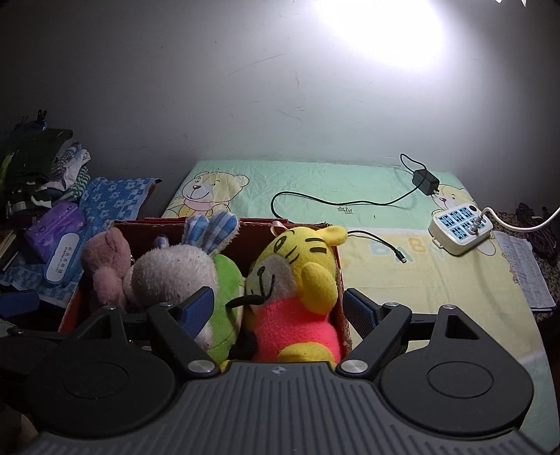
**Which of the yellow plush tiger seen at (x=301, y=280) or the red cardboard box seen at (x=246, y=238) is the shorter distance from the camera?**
Looks like the yellow plush tiger.

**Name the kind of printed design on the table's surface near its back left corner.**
A cartoon bear

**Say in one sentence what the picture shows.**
The picture shows a gripper's view of a table with an open box of plush toys, a black cable and a flat white device on it.

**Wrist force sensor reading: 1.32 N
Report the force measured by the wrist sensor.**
The wrist force sensor reads 1.32 N.

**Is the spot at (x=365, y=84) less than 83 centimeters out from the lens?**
Yes.

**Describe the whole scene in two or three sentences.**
A dark red box filled with colourful plush toys sits on a pale table against a plain grey wall. A black cable with an adapter and a flat white device with a white cord lie on the table, while folded cloths and other items are piled at the left. The two black fingers of a gripper show at the bottom.

